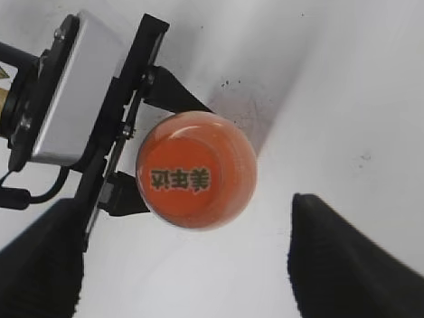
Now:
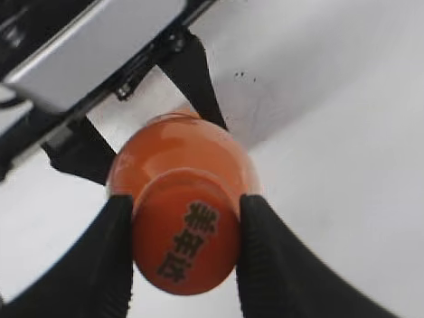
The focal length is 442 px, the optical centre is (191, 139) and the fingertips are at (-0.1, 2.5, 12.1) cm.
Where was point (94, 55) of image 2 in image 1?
[80, 106]
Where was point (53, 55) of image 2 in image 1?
[53, 120]
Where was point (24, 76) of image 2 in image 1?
[42, 144]
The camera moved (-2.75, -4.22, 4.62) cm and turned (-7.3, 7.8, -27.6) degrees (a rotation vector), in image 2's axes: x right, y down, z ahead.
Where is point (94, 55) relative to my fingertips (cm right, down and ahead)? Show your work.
Same point in image 1: (80, 106)
Lens distortion: small
Without the rotation = (80, 106) rotated by (7.3, -7.8, 27.6) degrees = (56, -18)
Shift in y = -18 - 55 = -73 px
Pixels from centre = -18 - 139 = -157 px
Depth = (focal length · move down - pixels from centre · move ahead) / shift = (442 · (-4.22) - (-157) · 4.62) / (-73) = (-1865.24 - (-725.34)) / (-73) = -1139.9 / (-73) = 15.6 cm
Right of the camera = (x - centre x) · depth / focal length = (94 - 191) · 15.6 / 442 = -3.4 cm
Down from the camera = (y - centre y) · depth / focal length = (55 - 139) · 15.6 / 442 = -3.0 cm
From the fingertips = (right, down, depth) - fingertips = (-3.4, -3.0, 15.6) - (-0.1, 2.5, 12.1) = (-3.3, -5.5, 3.5) cm
Between the fingers? no
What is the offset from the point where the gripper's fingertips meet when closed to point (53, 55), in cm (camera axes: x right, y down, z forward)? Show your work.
Same point in image 1: (53, 120)
Lens distortion: small
Without the rotation = (53, 120) rotated by (7.3, -7.8, 27.6) degrees = (23, -19)
Shift in y = -19 - 55 = -74 px
Pixels from centre = -19 - 139 = -158 px
Depth = (focal length · move down - pixels from centre · move ahead) / shift = (442 · (-4.22) - (-158) · 4.62) / (-74) = (-1865.24 - (-729.96)) / (-74) = -1135.28 / (-74) = 15.3 cm
Right of the camera = (x - centre x) · depth / focal length = (53 - 191) · 15.3 / 442 = -4.8 cm
Down from the camera = (y - centre y) · depth / focal length = (55 - 139) · 15.3 / 442 = -2.9 cm
From the fingertips = (right, down, depth) - fingertips = (-4.8, -2.9, 15.3) - (-0.1, 2.5, 12.1) = (-4.7, -5.4, 3.2) cm
Between the fingers? no
